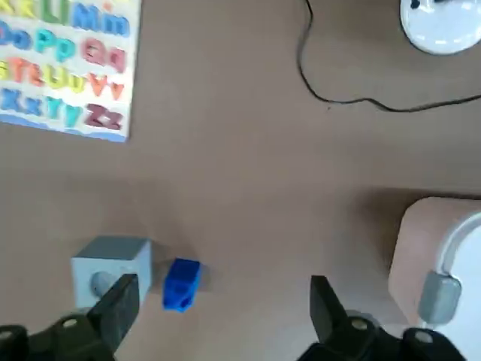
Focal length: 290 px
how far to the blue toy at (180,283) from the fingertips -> 31.7cm in a straight line.
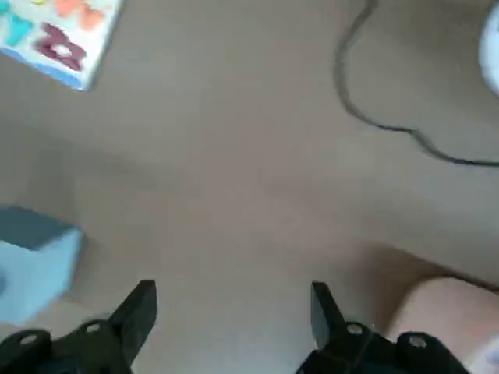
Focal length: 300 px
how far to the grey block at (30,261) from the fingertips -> 27.0cm in a straight line.
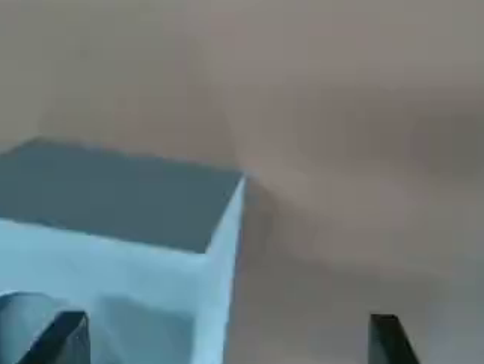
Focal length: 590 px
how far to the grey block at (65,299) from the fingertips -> 5.1cm in a straight line.
